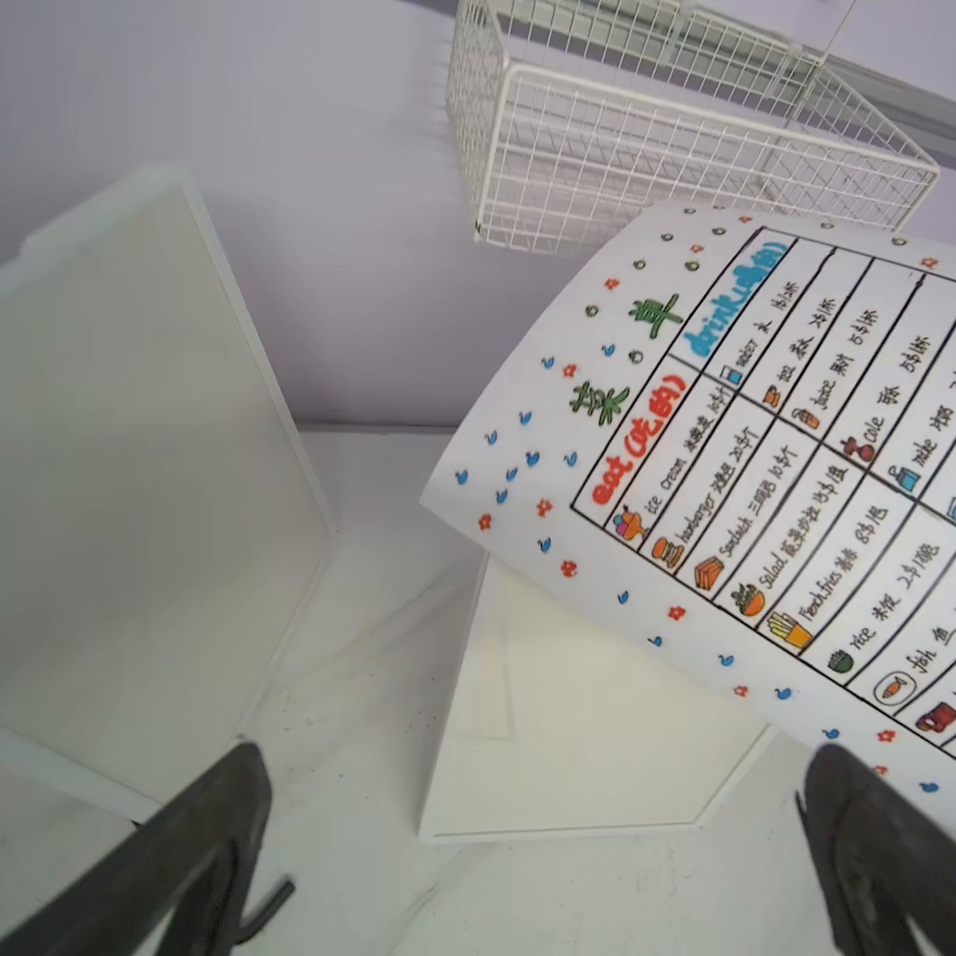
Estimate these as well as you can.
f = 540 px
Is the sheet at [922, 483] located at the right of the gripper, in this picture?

Yes

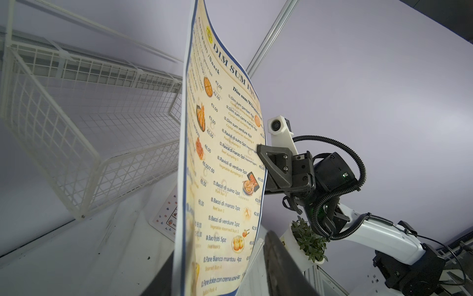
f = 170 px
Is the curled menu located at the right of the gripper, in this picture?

No

